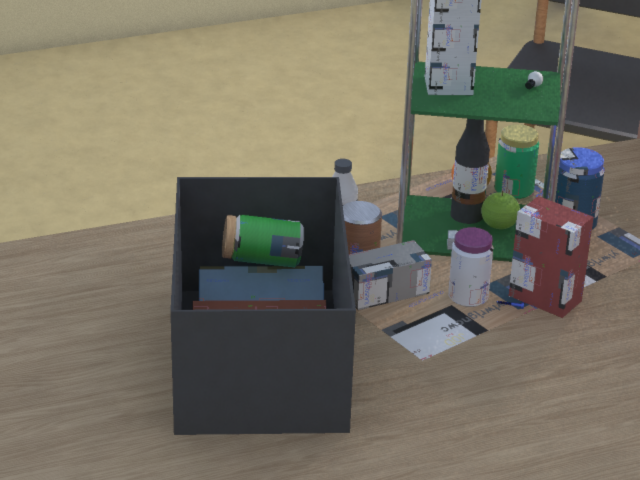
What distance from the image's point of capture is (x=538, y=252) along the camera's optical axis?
8.473ft

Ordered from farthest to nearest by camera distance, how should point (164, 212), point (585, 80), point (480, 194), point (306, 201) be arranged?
point (164, 212) → point (585, 80) → point (480, 194) → point (306, 201)

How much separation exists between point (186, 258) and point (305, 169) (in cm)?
178.0

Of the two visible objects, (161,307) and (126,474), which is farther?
(161,307)

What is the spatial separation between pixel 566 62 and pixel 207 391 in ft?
2.606

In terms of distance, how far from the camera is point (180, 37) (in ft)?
16.655

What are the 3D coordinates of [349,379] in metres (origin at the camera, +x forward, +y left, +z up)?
(2.288, -0.043, -0.202)

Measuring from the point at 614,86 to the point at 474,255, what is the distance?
1381mm

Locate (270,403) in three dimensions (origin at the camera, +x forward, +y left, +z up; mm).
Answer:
(2303, 72, -238)

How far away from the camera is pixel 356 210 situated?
2672 millimetres

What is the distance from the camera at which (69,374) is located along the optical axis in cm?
244.3

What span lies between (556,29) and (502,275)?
264.7 centimetres

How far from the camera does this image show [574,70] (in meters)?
3.884

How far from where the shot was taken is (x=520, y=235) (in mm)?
2591

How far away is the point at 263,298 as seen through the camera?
252.3 cm

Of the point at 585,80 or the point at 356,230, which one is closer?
the point at 356,230

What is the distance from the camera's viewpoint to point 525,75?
2748 millimetres
